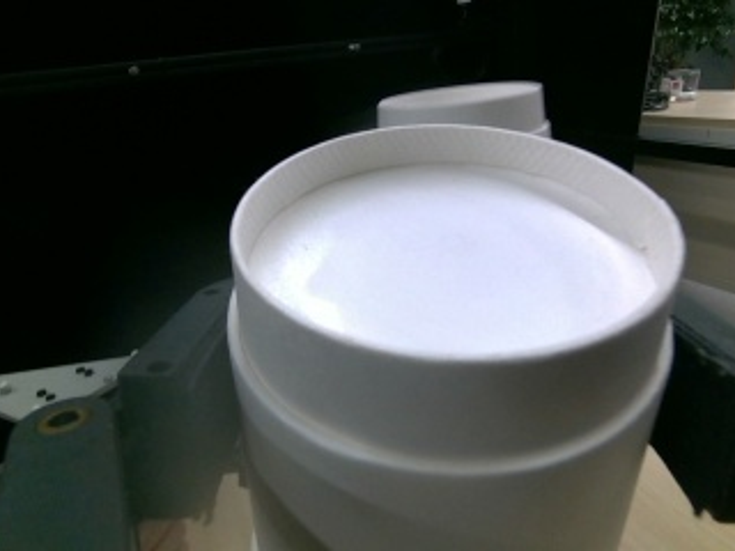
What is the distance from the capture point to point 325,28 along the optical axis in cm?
123.5

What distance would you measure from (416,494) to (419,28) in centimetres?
145.6

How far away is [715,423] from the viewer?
0.234 ft

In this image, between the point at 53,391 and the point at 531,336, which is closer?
the point at 531,336

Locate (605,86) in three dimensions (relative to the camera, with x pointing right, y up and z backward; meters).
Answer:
(0.579, 0.462, -1.185)

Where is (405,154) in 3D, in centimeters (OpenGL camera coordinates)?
(0.8, 2.4, -9.8)

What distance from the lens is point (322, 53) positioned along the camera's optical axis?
1223 millimetres

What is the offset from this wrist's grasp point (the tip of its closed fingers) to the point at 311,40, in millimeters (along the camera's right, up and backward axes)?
(-150, 586, -1117)

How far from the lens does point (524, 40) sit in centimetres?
126.8

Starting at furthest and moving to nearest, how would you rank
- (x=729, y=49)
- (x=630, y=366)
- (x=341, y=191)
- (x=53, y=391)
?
1. (x=729, y=49)
2. (x=53, y=391)
3. (x=341, y=191)
4. (x=630, y=366)

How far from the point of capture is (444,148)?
0.322 feet

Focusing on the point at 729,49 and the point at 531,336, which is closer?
the point at 531,336

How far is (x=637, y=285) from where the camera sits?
2.67 inches

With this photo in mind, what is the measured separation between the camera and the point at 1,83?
990mm

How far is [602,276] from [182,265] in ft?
4.14

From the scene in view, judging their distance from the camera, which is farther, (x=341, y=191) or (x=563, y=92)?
(x=563, y=92)

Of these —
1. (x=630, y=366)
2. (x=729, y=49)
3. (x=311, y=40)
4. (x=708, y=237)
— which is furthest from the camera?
(x=729, y=49)

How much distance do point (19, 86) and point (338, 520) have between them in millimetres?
1225

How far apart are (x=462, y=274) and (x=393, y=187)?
0.03 m

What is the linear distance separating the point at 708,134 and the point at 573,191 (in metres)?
1.55

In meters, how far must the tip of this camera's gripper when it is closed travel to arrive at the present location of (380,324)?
0.05

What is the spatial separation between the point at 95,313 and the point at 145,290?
12.2 centimetres

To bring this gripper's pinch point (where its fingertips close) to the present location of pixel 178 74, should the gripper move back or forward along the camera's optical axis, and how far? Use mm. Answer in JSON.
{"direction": "forward", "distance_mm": 999}

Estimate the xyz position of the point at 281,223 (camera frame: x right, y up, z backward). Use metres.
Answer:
(-0.014, 0.009, -0.084)

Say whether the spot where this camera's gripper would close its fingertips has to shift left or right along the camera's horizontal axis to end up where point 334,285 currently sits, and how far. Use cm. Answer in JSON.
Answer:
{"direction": "left", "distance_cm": 1.8}

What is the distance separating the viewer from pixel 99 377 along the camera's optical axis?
0.907 ft

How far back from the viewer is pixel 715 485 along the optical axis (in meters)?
0.07
